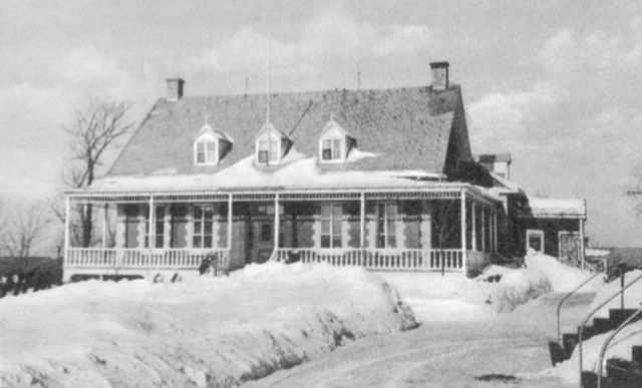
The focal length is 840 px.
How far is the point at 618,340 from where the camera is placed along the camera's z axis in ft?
35.5

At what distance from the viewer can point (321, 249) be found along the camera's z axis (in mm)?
30938

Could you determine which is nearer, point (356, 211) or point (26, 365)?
point (26, 365)

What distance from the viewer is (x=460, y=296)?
76.4 feet

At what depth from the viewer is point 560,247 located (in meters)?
38.8

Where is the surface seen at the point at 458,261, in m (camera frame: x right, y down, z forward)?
(4.71, 2.30, 28.62)

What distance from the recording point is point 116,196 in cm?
3297

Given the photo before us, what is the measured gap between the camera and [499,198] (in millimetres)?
37281

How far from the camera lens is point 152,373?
9.44 m

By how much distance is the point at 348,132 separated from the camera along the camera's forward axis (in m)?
34.8

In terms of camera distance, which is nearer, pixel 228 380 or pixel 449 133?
pixel 228 380

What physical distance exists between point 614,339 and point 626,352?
2.33 ft

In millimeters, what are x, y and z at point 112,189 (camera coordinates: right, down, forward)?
(-8126, -157, 32719)

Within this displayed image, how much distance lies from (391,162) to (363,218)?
14.0ft

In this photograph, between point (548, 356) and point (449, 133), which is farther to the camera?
point (449, 133)

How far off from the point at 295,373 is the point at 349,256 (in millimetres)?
20231

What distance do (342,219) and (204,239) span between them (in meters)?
6.01

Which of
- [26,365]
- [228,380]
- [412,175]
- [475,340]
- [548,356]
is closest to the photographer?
[26,365]

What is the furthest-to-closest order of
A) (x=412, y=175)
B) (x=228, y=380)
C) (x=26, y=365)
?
(x=412, y=175), (x=228, y=380), (x=26, y=365)

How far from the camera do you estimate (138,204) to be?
35.3 metres

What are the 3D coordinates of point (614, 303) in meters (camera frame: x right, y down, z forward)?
(5.01, 1.87, 14.30)

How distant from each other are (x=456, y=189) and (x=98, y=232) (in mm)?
49533

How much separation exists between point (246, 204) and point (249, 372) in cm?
2357
